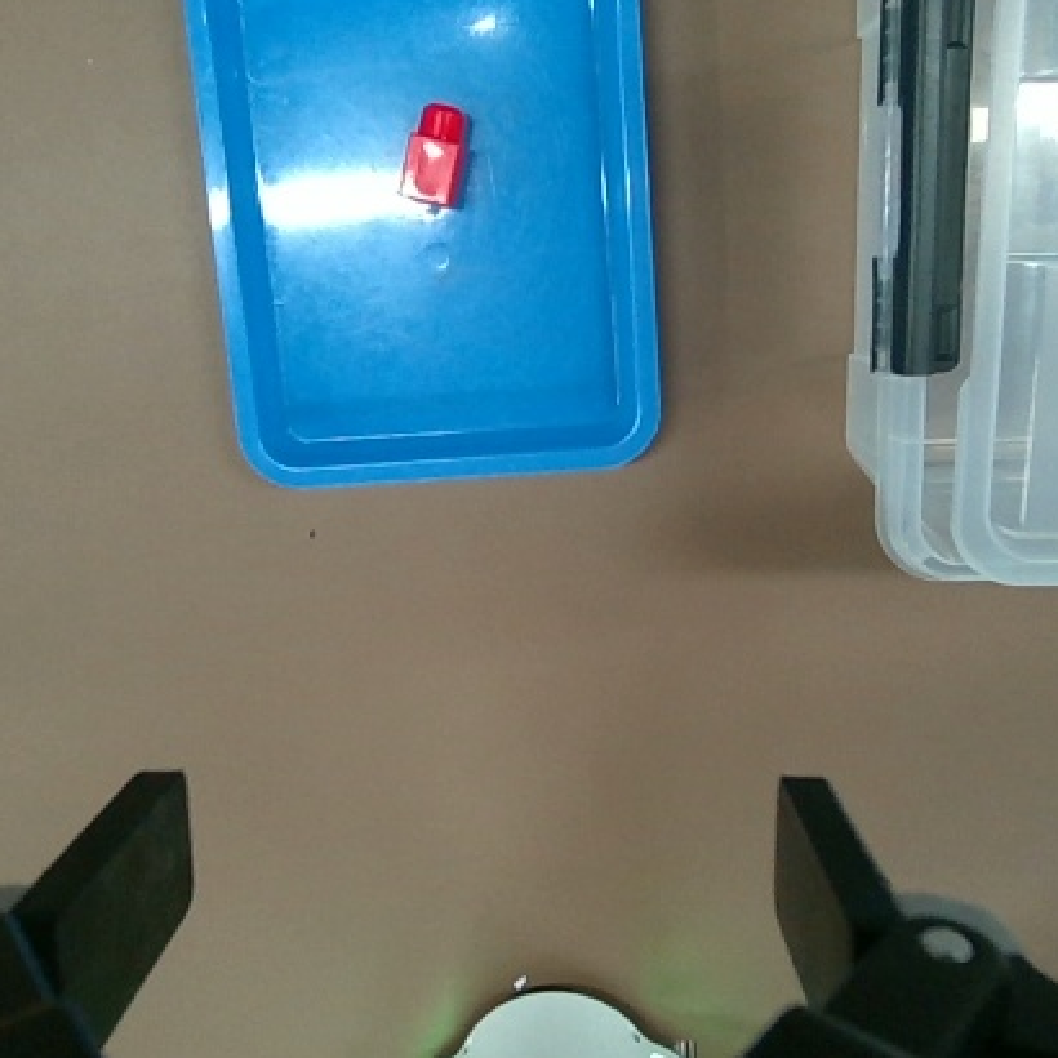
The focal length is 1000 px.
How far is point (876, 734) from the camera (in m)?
0.686
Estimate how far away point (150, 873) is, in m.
0.137
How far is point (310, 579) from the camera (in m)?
0.671
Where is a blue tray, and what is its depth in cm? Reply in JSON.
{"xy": [414, 341], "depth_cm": 63.9}
